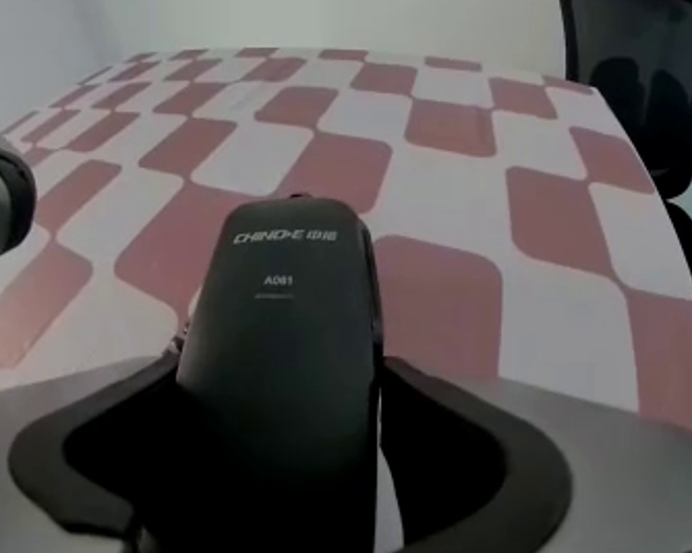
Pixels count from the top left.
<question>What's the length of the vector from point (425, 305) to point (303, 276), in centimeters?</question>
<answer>7.4 centimeters</answer>
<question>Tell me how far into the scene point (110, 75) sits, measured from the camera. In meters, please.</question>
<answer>0.362 meters</answer>
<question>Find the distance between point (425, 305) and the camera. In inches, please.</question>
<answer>6.0 inches</answer>
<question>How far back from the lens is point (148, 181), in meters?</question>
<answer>0.200 meters</answer>
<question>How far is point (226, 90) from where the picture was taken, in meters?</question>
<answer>0.290 meters</answer>
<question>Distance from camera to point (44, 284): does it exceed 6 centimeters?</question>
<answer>yes</answer>
